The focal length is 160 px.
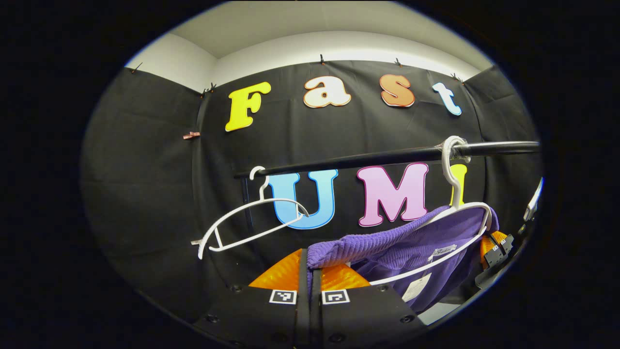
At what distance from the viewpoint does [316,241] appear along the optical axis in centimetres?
69.1

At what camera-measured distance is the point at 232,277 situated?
0.761 metres

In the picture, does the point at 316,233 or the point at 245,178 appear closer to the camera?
the point at 245,178

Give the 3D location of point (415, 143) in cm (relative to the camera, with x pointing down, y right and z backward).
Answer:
(-17.7, 50.3, -59.4)

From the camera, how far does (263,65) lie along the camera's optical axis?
759 mm

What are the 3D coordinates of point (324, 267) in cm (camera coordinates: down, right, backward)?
(8.0, 1.2, -10.0)

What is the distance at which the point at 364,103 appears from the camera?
63.8 centimetres

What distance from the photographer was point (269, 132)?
27.91 inches

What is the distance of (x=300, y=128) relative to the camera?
688 mm

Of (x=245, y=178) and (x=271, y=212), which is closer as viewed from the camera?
(x=245, y=178)

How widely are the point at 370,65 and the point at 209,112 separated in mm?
1056

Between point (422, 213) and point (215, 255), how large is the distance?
48.35 inches

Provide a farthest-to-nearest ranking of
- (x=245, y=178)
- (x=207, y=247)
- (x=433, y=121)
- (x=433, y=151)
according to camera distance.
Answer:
(x=207, y=247) > (x=433, y=121) > (x=245, y=178) > (x=433, y=151)

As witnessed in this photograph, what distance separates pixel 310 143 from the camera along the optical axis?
0.683 metres

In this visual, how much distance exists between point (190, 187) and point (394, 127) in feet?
3.781

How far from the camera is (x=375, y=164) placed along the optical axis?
18.1 centimetres

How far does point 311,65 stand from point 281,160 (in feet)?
2.211
